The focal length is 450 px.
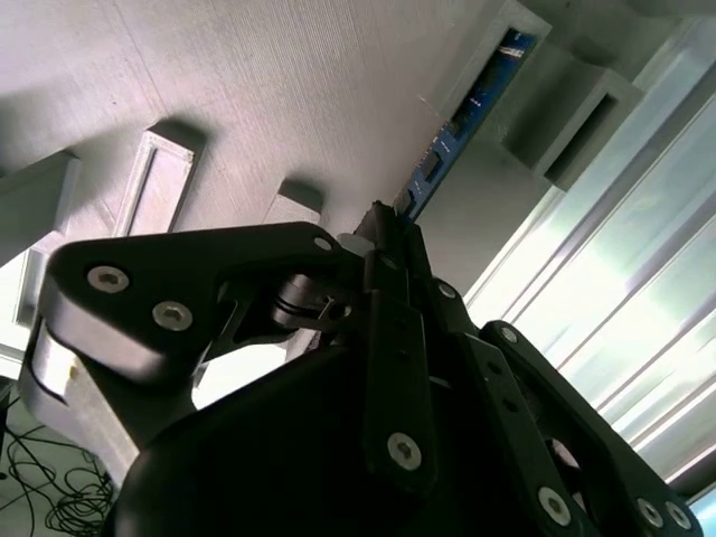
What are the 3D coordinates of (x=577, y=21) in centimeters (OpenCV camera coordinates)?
(7.0, -7.7, 13.9)

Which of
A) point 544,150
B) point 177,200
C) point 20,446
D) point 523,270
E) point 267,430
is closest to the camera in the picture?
point 267,430

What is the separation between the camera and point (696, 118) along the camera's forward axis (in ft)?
0.52

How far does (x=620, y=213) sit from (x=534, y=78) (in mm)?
71

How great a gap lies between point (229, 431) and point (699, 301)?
22.3cm

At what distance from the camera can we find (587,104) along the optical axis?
13.0cm

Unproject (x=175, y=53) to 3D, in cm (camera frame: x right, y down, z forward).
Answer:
(-5.9, -6.8, 14.2)

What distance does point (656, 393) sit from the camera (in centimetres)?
23.0

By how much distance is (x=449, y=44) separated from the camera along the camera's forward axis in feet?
0.46

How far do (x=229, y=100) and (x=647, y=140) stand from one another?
0.15 meters

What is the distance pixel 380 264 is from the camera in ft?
0.39

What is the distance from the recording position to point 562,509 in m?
0.07

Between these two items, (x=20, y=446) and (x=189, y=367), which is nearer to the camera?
(x=189, y=367)

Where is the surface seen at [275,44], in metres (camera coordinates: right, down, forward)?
(-0.026, -0.071, 0.141)

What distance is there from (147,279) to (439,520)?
0.06m

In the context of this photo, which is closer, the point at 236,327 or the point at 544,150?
the point at 236,327

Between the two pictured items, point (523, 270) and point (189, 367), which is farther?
point (523, 270)

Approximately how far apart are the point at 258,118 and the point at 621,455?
5.52 inches

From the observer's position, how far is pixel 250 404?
6.9 cm

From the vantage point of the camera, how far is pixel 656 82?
0.15 meters

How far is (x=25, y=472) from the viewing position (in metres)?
1.36

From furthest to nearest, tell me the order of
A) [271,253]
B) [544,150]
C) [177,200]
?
[177,200] → [544,150] → [271,253]

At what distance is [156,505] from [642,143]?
0.616ft
